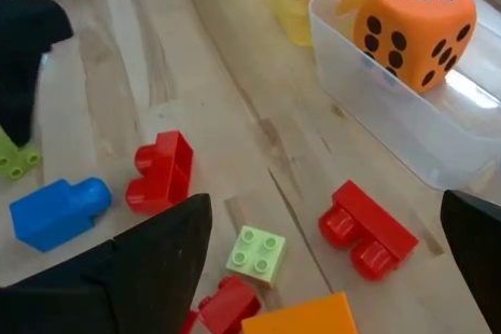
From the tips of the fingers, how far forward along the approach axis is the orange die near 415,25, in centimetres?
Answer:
~19.7 cm
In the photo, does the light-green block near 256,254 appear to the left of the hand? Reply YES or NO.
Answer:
YES
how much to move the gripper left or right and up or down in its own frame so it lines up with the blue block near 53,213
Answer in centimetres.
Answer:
Left by 18.5 cm, down by 7.0 cm
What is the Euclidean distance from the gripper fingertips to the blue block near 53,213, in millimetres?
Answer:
~229 mm
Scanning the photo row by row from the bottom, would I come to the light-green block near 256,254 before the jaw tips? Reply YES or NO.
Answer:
YES
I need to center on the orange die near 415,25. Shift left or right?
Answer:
Right
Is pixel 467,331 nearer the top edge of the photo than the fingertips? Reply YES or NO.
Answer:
NO
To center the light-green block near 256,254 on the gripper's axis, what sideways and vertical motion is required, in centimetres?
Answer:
Left by 4.1 cm, down by 9.0 cm
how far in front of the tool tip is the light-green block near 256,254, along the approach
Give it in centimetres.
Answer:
~9.9 cm
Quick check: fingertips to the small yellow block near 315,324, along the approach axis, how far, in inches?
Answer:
~2.2 in
